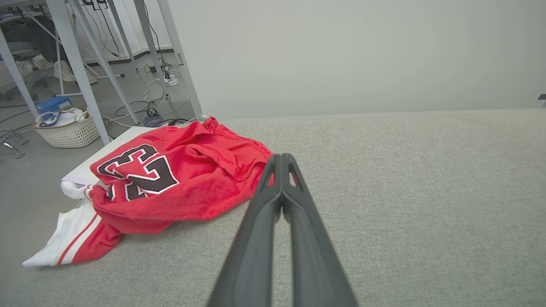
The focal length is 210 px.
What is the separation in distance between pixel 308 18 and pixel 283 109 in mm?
276

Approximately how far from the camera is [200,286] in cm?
20.5

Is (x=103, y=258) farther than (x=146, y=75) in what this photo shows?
No

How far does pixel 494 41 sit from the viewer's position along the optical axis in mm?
528

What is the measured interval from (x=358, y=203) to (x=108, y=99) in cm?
206.4

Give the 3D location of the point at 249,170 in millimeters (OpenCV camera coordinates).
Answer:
(-31, 33, 285)

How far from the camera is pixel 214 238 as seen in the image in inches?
9.49

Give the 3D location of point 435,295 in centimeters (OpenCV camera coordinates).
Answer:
(14.9, 13.5, 17.9)

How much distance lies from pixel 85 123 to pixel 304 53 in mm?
1212

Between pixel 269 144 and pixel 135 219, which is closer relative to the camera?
pixel 135 219

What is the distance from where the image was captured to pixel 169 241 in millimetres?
243

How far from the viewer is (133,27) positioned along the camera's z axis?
2369mm

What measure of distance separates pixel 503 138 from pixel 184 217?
51.4 cm

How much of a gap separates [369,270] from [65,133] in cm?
147.4

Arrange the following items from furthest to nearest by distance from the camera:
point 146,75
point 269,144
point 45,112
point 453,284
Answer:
point 146,75
point 45,112
point 269,144
point 453,284

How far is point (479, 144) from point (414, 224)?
0.734 feet

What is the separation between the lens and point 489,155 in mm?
303

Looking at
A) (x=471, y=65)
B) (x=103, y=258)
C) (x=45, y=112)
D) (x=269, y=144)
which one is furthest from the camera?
(x=45, y=112)

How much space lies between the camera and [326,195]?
10.64 inches

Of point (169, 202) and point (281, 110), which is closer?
point (169, 202)

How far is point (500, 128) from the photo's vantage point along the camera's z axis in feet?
1.182

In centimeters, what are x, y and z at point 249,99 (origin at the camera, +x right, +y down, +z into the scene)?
(-7.6, -15.9, 70.1)

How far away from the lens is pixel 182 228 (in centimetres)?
25.4
